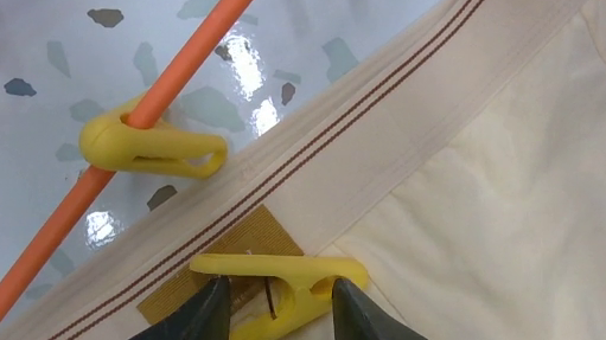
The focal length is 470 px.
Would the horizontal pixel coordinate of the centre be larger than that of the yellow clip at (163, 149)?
Yes
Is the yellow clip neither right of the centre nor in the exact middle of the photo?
Yes
